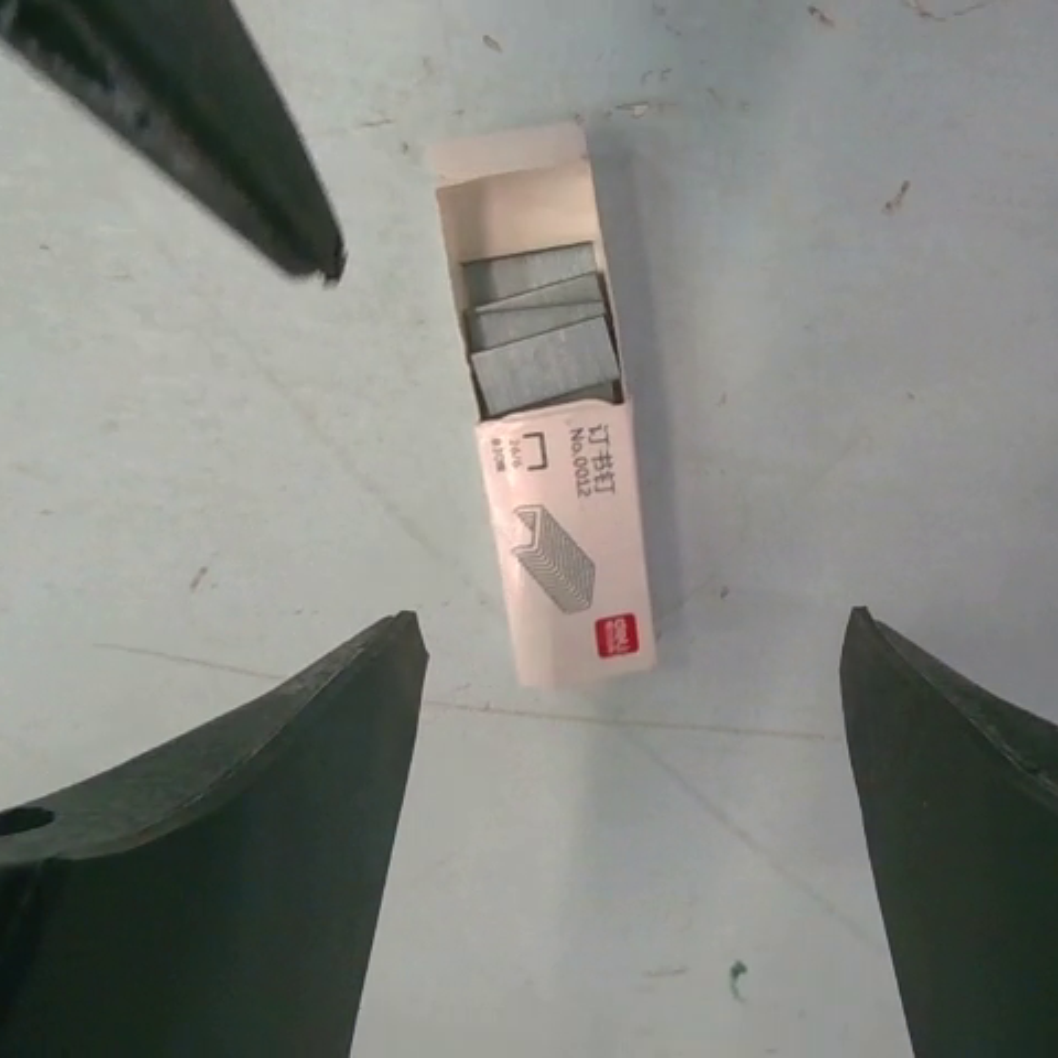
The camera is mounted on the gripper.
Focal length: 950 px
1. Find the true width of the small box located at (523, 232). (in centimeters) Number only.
2.8
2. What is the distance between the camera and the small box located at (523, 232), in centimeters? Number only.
17.7
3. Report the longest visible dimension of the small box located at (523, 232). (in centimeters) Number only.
10.4
